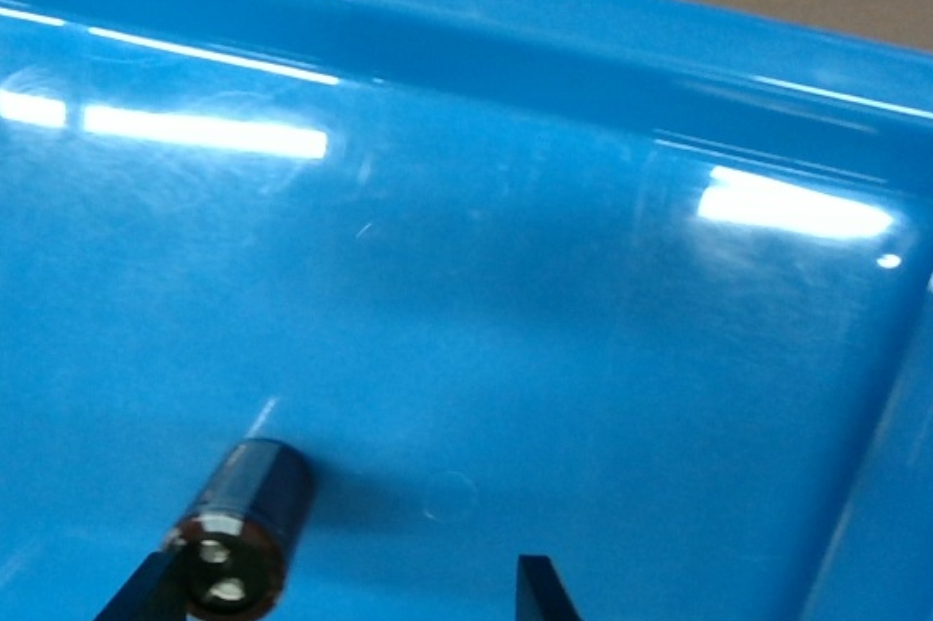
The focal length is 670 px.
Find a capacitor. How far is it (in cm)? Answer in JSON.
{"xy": [238, 532], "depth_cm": 14.9}
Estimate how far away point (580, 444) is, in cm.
19.1
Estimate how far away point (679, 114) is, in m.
0.160
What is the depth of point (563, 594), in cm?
13.4
